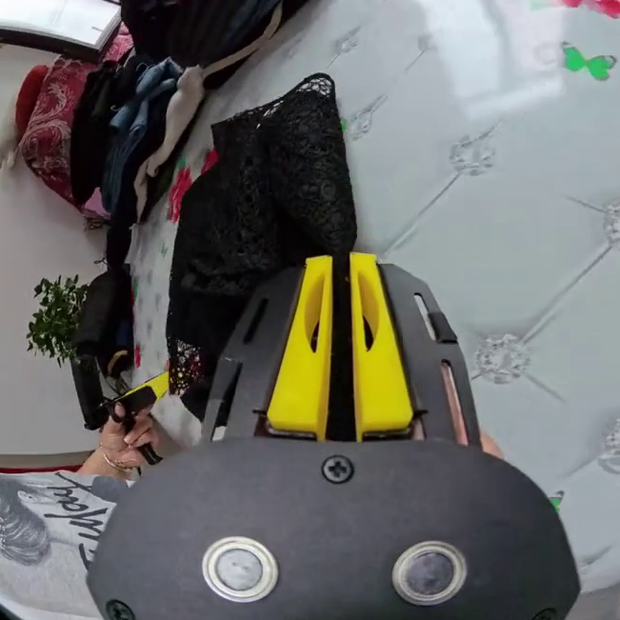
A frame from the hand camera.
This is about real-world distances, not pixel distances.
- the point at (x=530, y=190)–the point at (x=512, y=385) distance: 13.5 cm
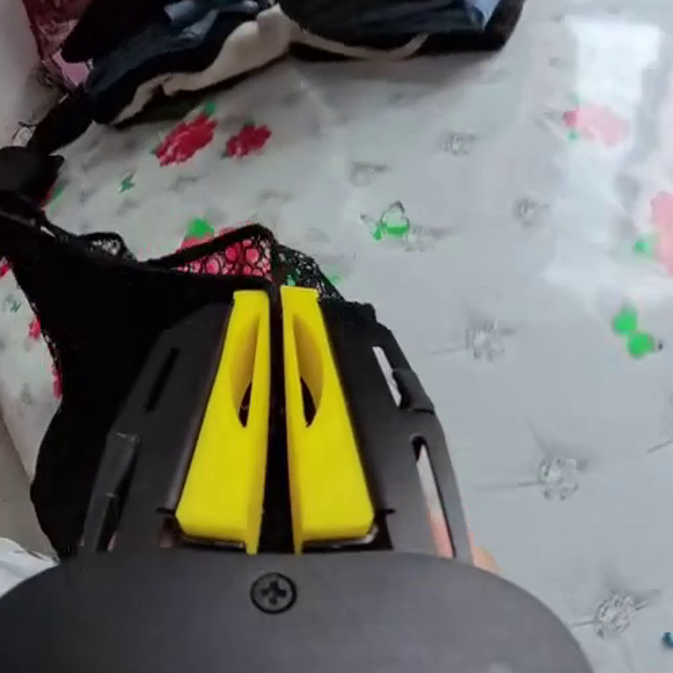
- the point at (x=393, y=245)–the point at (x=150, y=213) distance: 42.8 cm
